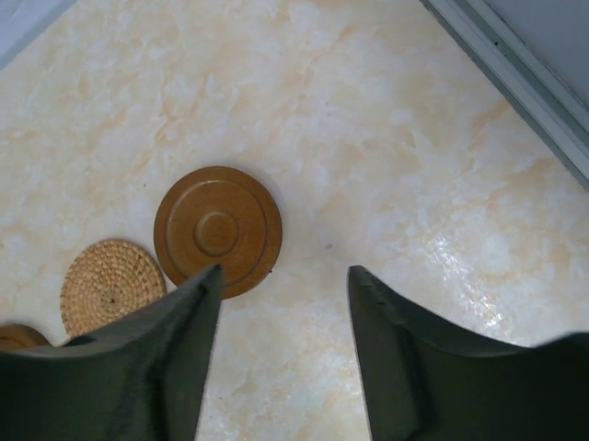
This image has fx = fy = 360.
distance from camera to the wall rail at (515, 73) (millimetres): 259
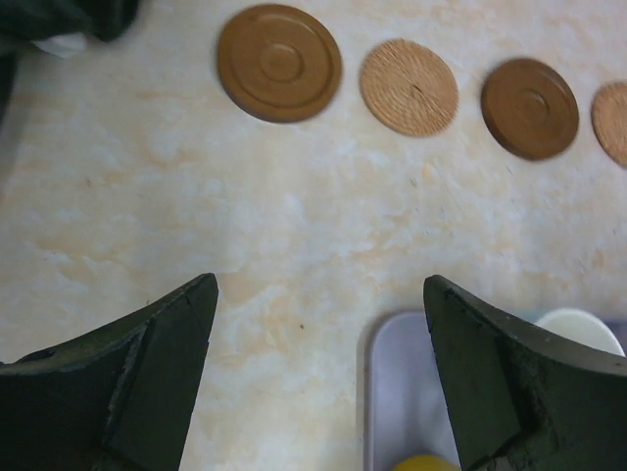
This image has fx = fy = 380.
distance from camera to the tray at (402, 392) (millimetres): 303
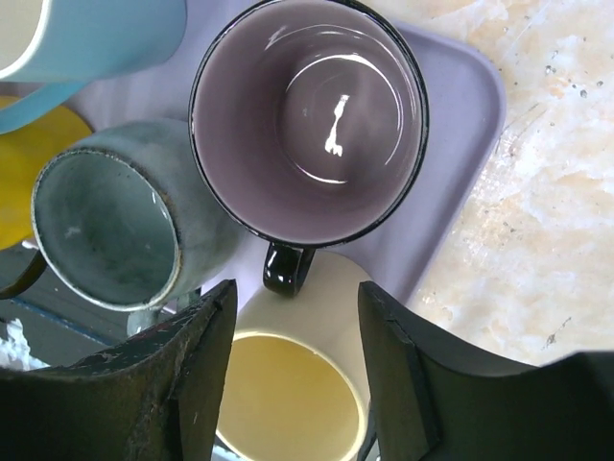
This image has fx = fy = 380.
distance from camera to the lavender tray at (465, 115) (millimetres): 196
